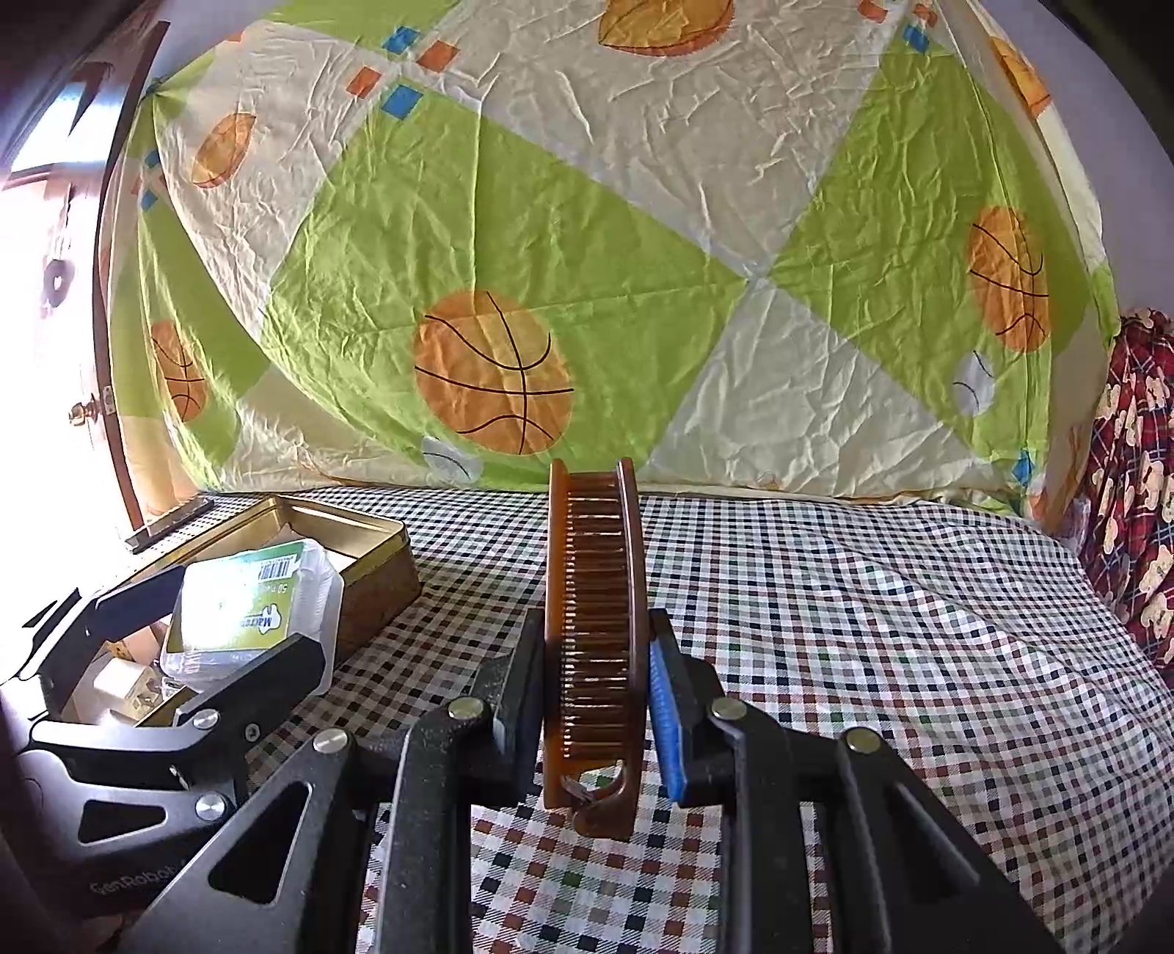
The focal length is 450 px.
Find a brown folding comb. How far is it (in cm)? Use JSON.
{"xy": [596, 597], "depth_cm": 10.8}
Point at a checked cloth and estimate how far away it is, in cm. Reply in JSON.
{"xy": [952, 630], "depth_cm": 21.9}
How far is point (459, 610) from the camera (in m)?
0.284
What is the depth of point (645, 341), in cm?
36.2
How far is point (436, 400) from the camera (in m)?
0.406
